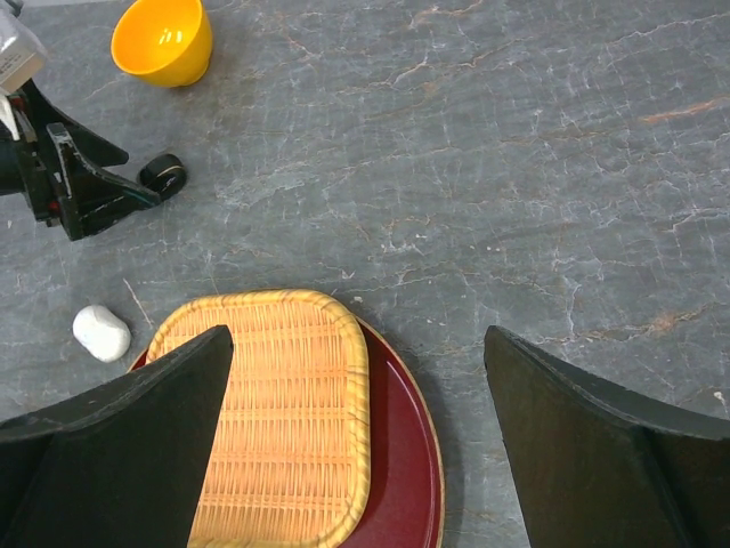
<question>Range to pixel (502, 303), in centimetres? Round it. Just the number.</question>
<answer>35</answer>
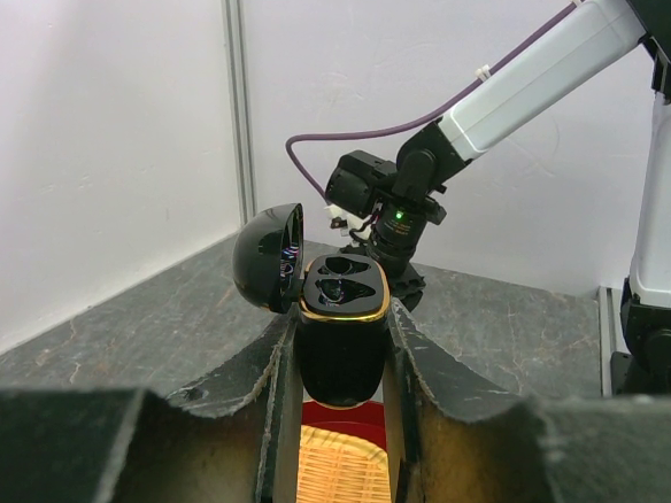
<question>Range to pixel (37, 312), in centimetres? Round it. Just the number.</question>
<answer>66</answer>
